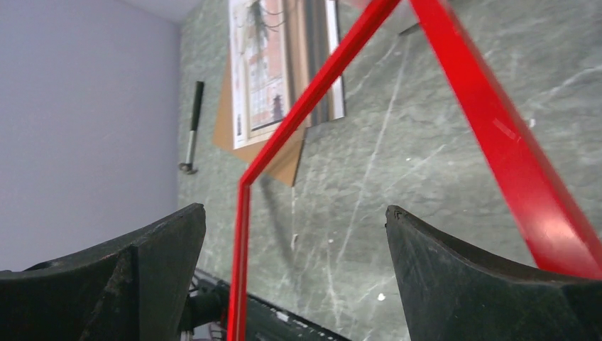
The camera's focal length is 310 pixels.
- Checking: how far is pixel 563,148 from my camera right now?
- I'd estimate 27.1 cm.
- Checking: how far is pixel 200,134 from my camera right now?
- I'd estimate 79.1 cm.
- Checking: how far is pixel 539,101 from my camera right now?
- I'd estimate 28.5 cm.
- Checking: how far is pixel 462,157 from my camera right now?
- I'd estimate 33.3 cm.
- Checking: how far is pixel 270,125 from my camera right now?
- I'd estimate 57.1 cm.
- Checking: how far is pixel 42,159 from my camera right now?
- I'd estimate 70.5 cm.
